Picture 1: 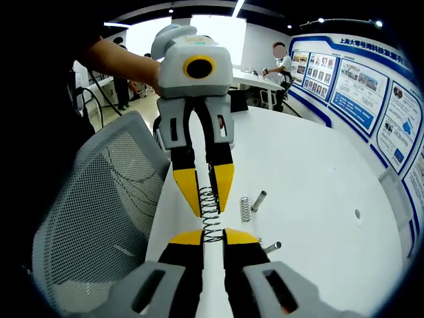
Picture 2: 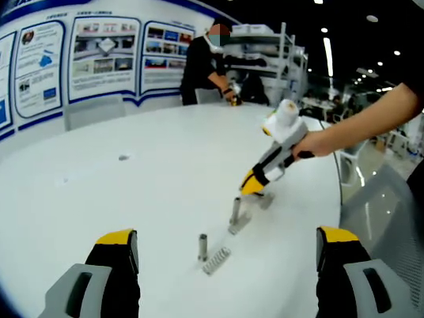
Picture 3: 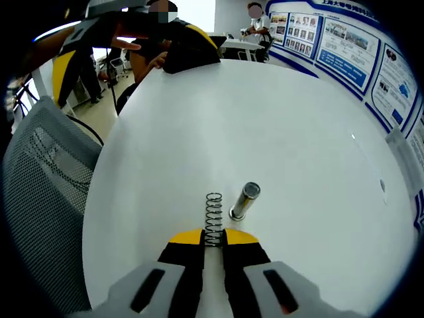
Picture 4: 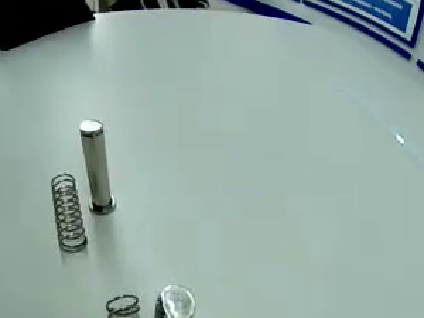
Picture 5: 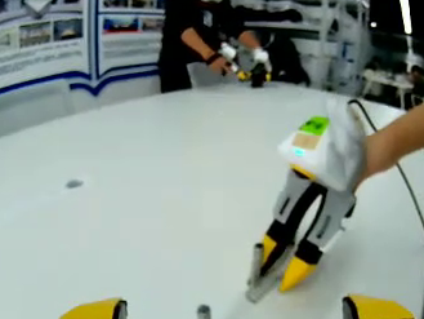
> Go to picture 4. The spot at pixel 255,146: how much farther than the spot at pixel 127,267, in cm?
The extra depth of the spot at pixel 255,146 over the spot at pixel 127,267 is 10.7cm.
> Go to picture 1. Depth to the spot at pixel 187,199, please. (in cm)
From where the picture was taken, the spot at pixel 187,199 is about 13.1cm away.
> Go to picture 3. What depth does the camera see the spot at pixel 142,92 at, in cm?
From where the picture was taken, the spot at pixel 142,92 is about 29.3cm away.
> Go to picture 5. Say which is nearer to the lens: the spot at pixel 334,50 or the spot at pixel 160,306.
Of the spot at pixel 334,50 and the spot at pixel 160,306, the one in front from the camera's view is the spot at pixel 160,306.
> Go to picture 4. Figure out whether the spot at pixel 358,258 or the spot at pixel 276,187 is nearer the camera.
Looking at the spot at pixel 276,187 and the spot at pixel 358,258, what sits nearer the lens is the spot at pixel 358,258.
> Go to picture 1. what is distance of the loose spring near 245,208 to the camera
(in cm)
Along the camera's viewing axis, the loose spring near 245,208 is 26.6cm out.
